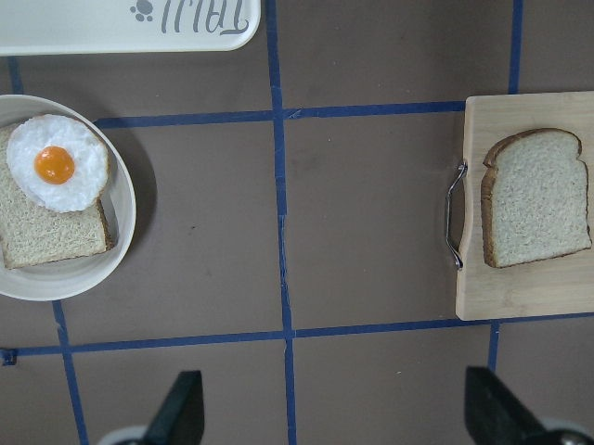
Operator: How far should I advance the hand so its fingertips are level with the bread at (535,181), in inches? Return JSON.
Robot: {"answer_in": 11.1}
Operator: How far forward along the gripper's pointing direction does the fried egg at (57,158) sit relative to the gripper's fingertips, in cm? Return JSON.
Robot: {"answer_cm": 24.4}
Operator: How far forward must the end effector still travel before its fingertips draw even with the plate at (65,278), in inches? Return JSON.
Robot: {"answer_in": 10.8}
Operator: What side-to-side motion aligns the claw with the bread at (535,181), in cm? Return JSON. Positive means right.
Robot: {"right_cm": 22.4}
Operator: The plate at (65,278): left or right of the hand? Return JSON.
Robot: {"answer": "left"}
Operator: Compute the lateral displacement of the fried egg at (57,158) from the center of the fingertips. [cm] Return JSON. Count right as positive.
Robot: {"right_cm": -23.3}
